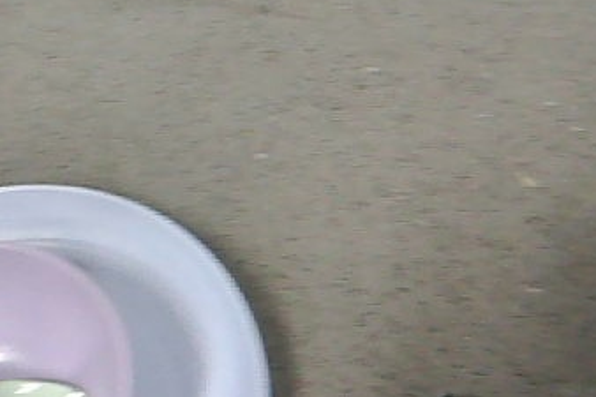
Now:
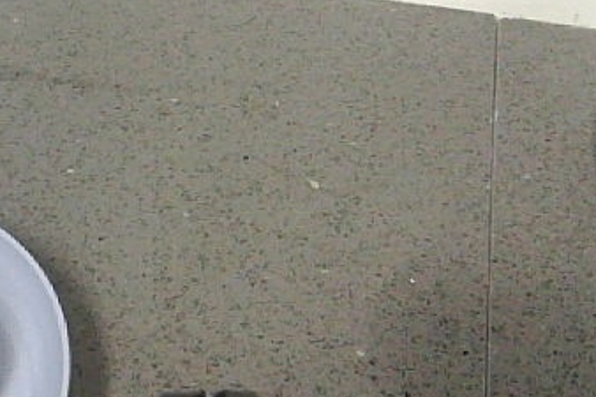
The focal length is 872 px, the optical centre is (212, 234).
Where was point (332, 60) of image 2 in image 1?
[554, 18]
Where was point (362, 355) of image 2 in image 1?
[572, 395]
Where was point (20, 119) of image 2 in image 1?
[208, 90]
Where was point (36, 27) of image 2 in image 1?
out of view
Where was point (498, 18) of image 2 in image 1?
out of view
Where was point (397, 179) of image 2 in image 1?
out of view
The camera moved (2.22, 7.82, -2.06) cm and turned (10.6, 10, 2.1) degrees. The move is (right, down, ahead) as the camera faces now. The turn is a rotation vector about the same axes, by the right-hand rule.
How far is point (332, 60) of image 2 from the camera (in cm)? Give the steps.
In image 1: (554, 18)
Lens distortion: small
With the camera's turn undone = (554, 18) rotated by (-10.6, -10, -2.1) degrees = (376, 182)
Disparity in y = 182 - 60 = 122 px
Pixels from centre = 182 - 234 = -52 px
Depth = (focal length * move down - pixels from centre * move ahead) / disparity = (872 * 7.82 - (-52) * (-2.06)) / 122 = (6819.04 - 107.12) / 122 = 6711.92 / 122 = 55.0 cm
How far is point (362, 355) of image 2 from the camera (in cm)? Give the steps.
In image 1: (572, 395)
Lens distortion: small
With the camera's turn undone = (572, 395) rotated by (-10.6, -10, -2.1) degrees = (426, 545)
Disparity in y = 545 - 355 = 190 px
Pixels from centre = 545 - 234 = 311 px
Depth = (focal length * move down - pixels from centre * move ahead) / disparity = (872 * 7.82 - 311 * (-2.06)) / 190 = (6819.04 - (-640.66)) / 190 = 7459.7 / 190 = 39.3 cm
